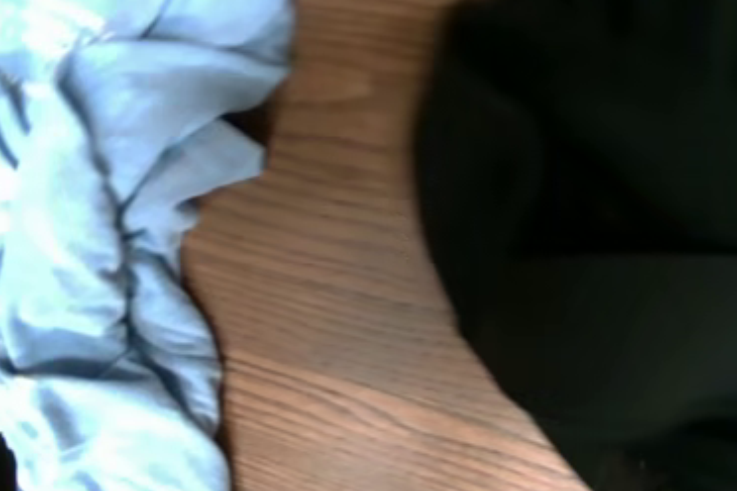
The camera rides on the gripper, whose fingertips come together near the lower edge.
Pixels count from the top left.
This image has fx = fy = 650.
Operator: How far are the tips of the gripper jaws from the cloth at (54, 20) in millimeters?
Robot: 198
